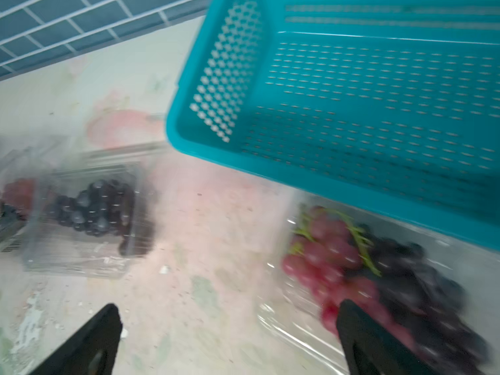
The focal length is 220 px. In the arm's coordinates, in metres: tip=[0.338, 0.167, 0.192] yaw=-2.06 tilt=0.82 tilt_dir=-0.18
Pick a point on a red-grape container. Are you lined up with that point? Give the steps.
Red-grape container: at (475, 293)
Where the gripper would land if lowered straight down: (270, 277)
Gap right in the image ~ 0.184 m
Gap up in the image ~ -0.006 m
Image right, in the arm's axes = (cos(yaw), sin(yaw)) = (cos(-2.06), sin(-2.06)) = (-0.470, -0.883)
Image up, in the arm's axes = (-sin(yaw), cos(yaw)) = (0.883, -0.470)
Move = gap right * image right + gap up * image up = 0.184 * (-0.470, -0.883) + (-0.006) * (0.883, -0.470) = (-0.092, -0.160) m
Goal = tip + move = (0.338, 0.167) + (-0.092, -0.160) = (0.246, 0.007) m
Length of the move = sqrt((-0.092)**2 + (-0.160)**2) = 0.185 m
Lined up (within 0.02 m)? 0.185 >= 0.02, so no
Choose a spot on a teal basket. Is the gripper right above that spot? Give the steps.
Teal basket: at (355, 90)
Where the gripper would land if lowered straight down: (270, 277)
Gap right in the image ~ 0.119 m
Gap up in the image ~ 0.209 m
Image right, in the arm's axes = (cos(yaw), sin(yaw)) = (cos(-2.06), sin(-2.06)) = (-0.470, -0.883)
Image up, in the arm's axes = (-sin(yaw), cos(yaw)) = (0.883, -0.470)
Move = gap right * image right + gap up * image up = 0.119 * (-0.470, -0.883) + 0.209 * (0.883, -0.470) = (0.129, -0.203) m
Goal = tip + move = (0.338, 0.167) + (0.129, -0.203) = (0.467, -0.036) m
Length of the move = sqrt(0.129**2 + (-0.203)**2) = 0.241 m
Lined up (within 0.02 m)? 0.241 >= 0.02, so no
